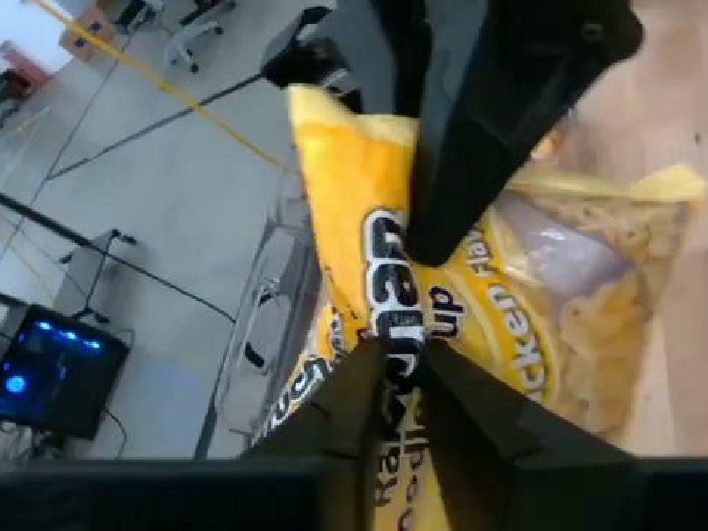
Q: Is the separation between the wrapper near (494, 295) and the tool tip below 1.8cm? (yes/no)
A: no
